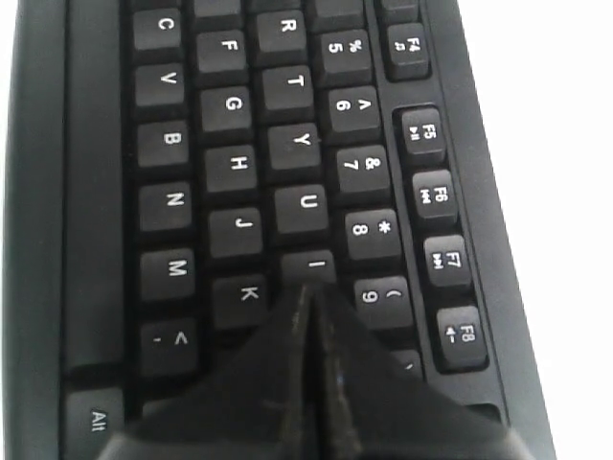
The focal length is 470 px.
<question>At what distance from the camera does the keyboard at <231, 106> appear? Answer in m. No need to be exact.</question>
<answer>0.14 m.</answer>
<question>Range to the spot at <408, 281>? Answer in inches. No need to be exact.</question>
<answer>5 in.</answer>
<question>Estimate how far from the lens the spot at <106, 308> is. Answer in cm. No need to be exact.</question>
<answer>13 cm.</answer>
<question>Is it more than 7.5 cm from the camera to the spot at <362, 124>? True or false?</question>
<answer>True.</answer>
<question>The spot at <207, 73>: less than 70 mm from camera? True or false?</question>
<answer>False.</answer>
